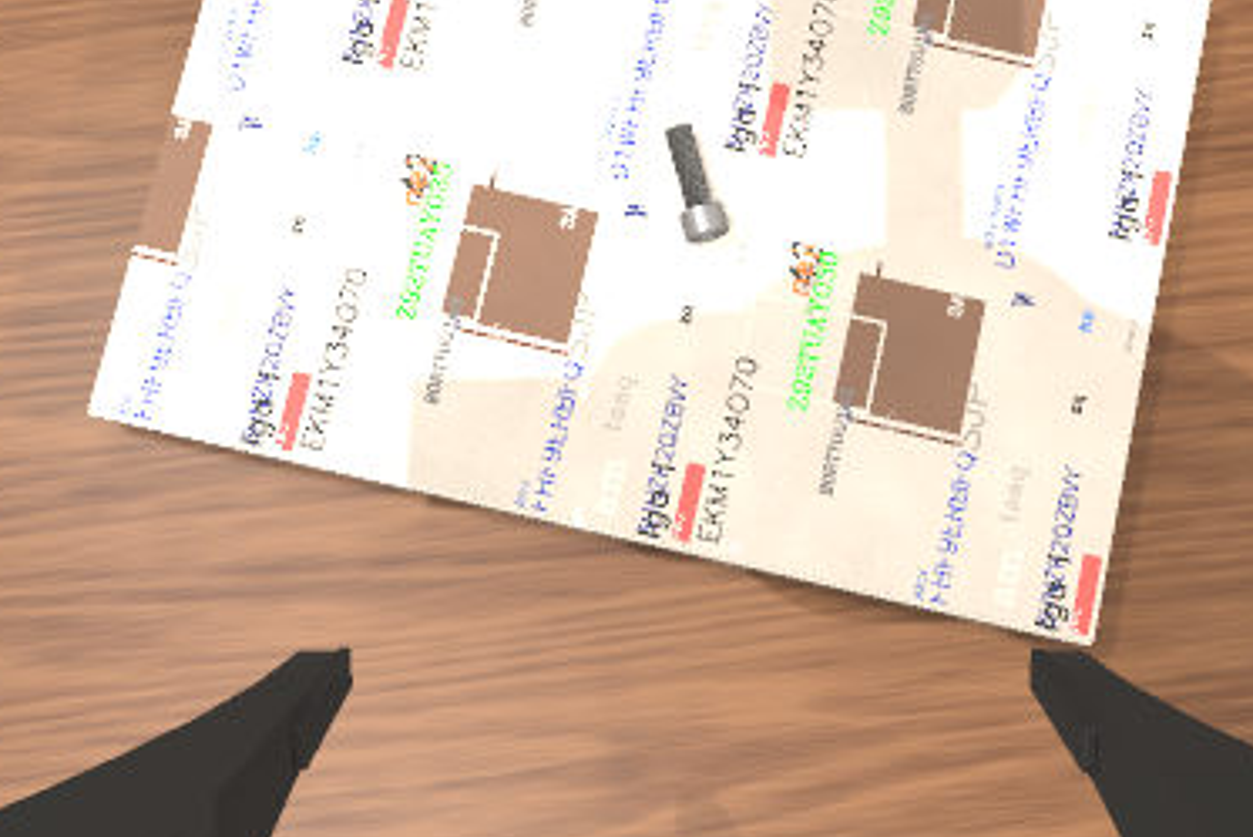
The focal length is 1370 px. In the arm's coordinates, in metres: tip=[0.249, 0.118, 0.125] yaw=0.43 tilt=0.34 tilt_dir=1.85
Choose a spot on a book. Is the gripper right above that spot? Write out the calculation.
Book: at (532, 253)
Where the gripper would land: (649, 628)
Offset right in the picture ≈ -0.025 m
Offset up in the picture ≈ 0.077 m
Picture right, in the arm's axes = (cos(yaw), sin(yaw)) = (cos(0.43), sin(0.43)) = (0.909, 0.417)
Picture up, in the arm's axes = (-sin(yaw), cos(yaw)) = (-0.417, 0.909)
Move = offset right × picture right + offset up × picture up = -0.025 × (0.909, 0.417) + 0.077 × (-0.417, 0.909) = (-0.055, 0.060) m
New position = tip + move = (0.249, 0.118) + (-0.055, 0.060) = (0.194, 0.178) m
Distance to move = √((-0.055)² + 0.060²) = 0.081 m
Lined up (within 0.02 m)? 0.081 ≥ 0.02, so no
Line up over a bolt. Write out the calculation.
Bolt: at (693, 186)
Where the gripper would land: (649, 628)
Offset right in the picture ≈ 0.009 m
Offset up in the picture ≈ 0.091 m
Picture right, in the arm's axes = (cos(yaw), sin(yaw)) = (cos(0.43), sin(0.43)) = (0.909, 0.417)
Picture up, in the arm's axes = (-sin(yaw), cos(yaw)) = (-0.417, 0.909)
Move = offset right × picture right + offset up × picture up = 0.009 × (0.909, 0.417) + 0.091 × (-0.417, 0.909) = (-0.030, 0.086) m
New position = tip + move = (0.249, 0.118) + (-0.030, 0.086) = (0.219, 0.204) m
Distance to move = √((-0.030)² + 0.086²) = 0.091 m
Already lined up (within 0.02 m)? 0.091 ≥ 0.02, so no
